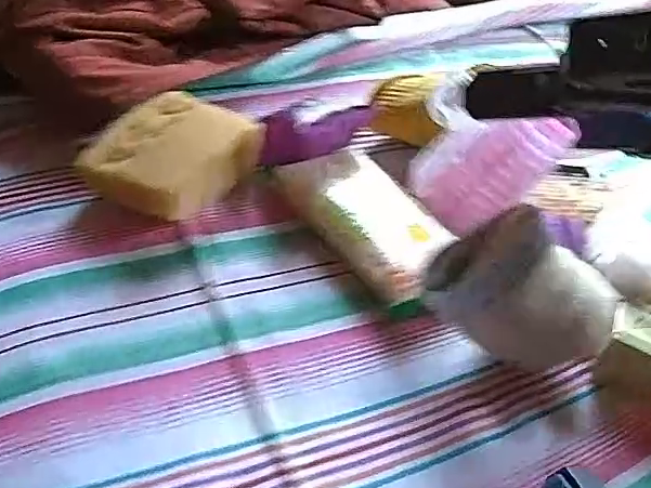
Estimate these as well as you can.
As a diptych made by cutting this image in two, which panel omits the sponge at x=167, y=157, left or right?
right
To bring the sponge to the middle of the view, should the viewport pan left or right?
left
